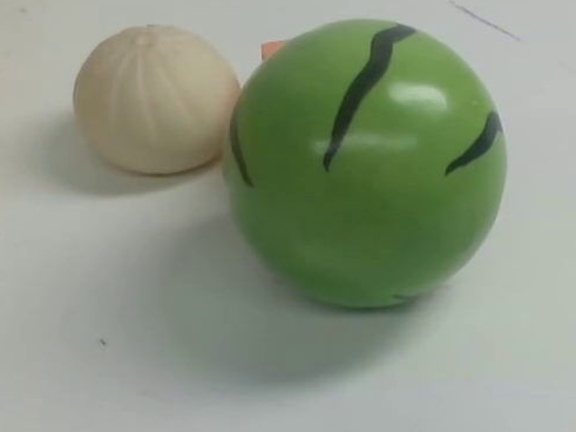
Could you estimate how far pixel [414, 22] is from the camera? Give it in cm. The depth is 41.8 cm.
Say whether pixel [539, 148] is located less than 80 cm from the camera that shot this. Yes
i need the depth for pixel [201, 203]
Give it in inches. Depth: 13.3 in.
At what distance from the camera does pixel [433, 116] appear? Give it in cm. Somewhere near 25.6 cm.
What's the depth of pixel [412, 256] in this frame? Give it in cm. Looks like 26.0 cm.
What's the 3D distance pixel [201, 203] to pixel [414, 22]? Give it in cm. roughly 13.2 cm
